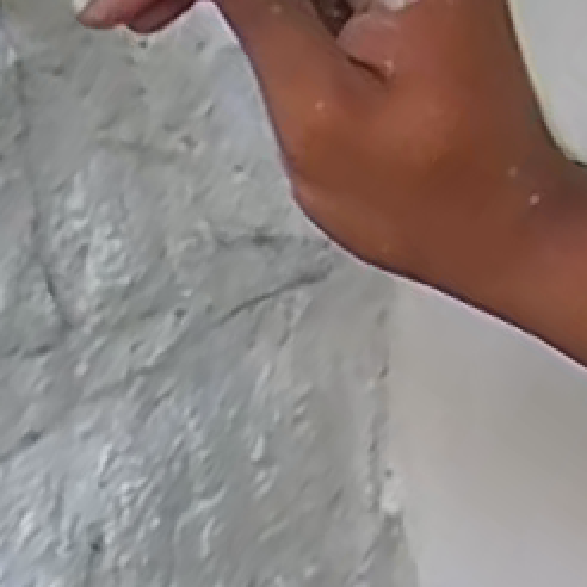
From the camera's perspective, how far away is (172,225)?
54.3 cm

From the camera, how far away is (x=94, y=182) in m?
0.51

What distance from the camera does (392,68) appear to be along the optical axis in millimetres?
336

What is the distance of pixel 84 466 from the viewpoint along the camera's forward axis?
538mm

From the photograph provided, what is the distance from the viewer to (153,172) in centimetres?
53.3

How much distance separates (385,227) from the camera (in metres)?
0.36

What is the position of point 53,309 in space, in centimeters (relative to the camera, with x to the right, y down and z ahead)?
(-9.0, 0.6, 50.1)

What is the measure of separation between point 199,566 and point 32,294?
18.0 cm

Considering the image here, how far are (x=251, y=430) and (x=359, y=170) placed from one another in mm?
292

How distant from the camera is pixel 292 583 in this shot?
26.84 inches

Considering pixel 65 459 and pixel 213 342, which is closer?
pixel 65 459

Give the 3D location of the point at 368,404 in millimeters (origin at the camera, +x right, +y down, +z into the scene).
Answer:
(39, 58, 703)

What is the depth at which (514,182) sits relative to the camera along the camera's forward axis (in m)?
0.35

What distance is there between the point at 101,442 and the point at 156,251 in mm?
81

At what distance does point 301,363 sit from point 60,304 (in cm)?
17.2

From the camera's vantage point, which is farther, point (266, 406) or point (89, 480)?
point (266, 406)

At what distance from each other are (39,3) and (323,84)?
167 millimetres

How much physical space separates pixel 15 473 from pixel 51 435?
0.02m

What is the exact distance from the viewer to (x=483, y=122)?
1.126ft

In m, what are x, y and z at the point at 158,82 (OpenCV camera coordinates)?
(-0.053, -0.083, 0.520)
